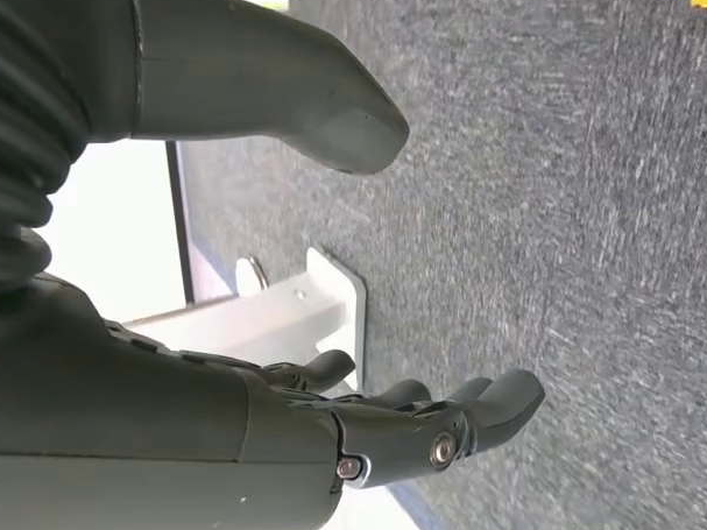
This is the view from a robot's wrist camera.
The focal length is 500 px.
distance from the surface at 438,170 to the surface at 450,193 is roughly 0.06 m
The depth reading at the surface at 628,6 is 0.62 m.
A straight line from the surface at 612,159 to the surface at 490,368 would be 0.50 m long.
